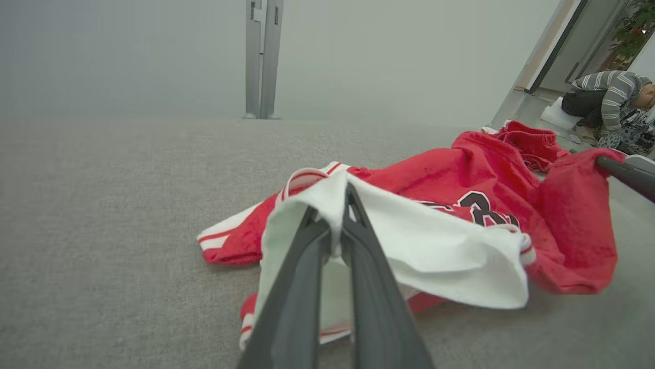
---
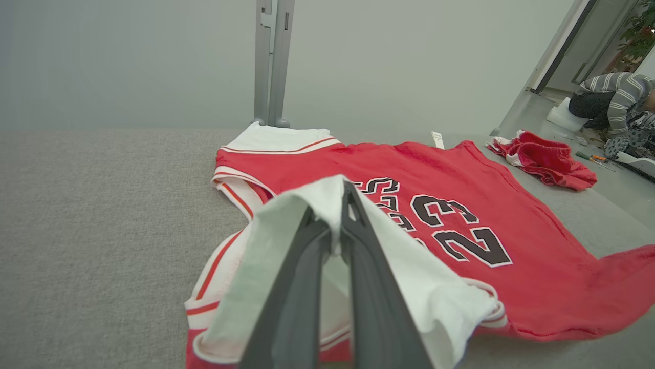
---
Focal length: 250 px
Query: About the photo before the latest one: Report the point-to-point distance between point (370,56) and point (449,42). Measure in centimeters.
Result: 27.7 centimeters
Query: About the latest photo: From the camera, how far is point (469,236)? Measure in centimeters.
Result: 25.8 centimeters
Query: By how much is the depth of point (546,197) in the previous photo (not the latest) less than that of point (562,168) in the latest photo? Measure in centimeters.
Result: 15.5 centimeters
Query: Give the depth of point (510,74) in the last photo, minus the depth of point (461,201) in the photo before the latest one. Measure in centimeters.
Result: 63.2 centimeters
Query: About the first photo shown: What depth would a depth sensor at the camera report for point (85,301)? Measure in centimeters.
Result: 14.0 centimeters
